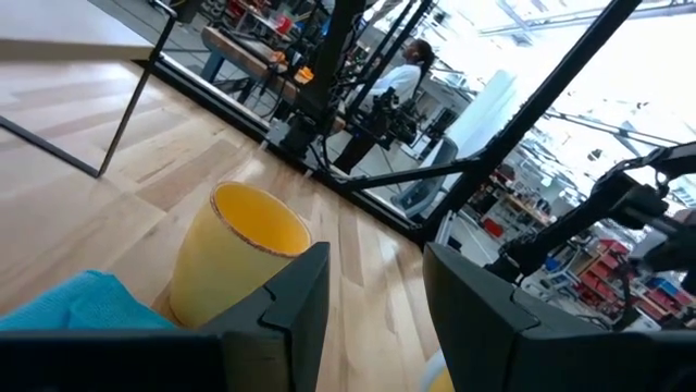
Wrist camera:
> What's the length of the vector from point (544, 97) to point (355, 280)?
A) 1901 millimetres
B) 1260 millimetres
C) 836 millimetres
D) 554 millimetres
D
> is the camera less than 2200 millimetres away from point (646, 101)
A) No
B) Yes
A
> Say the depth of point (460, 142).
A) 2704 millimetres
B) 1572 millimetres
A
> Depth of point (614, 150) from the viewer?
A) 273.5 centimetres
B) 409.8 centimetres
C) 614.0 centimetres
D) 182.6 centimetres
B
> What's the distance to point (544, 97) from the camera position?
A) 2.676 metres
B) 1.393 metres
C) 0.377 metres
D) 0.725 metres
D
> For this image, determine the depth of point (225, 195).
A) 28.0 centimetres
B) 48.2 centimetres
A
